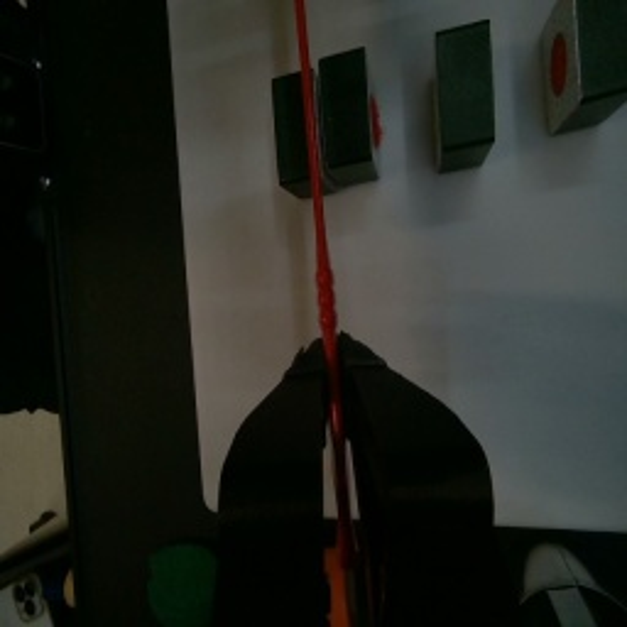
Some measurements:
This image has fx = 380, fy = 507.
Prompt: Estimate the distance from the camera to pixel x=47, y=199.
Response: 9.9 in.

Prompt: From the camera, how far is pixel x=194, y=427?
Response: 9.2 in.

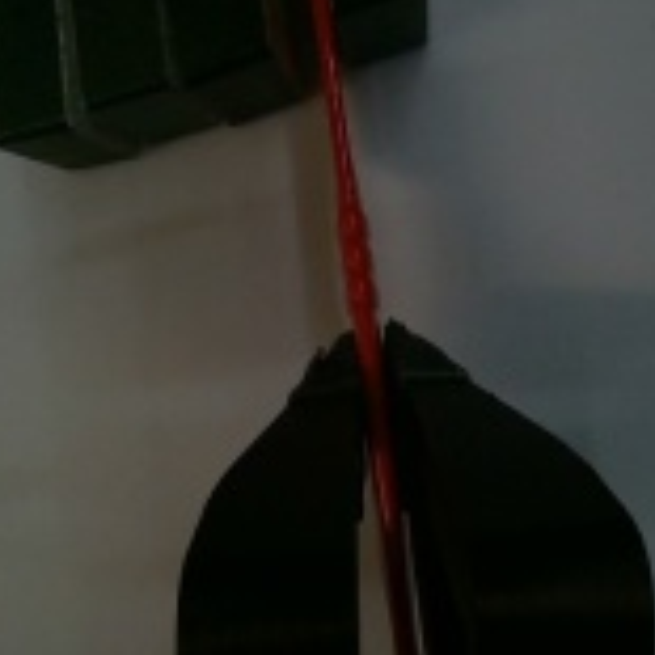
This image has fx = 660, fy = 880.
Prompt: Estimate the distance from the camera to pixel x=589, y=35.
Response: 6.2 in.

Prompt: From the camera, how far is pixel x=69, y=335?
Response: 7.2 in.

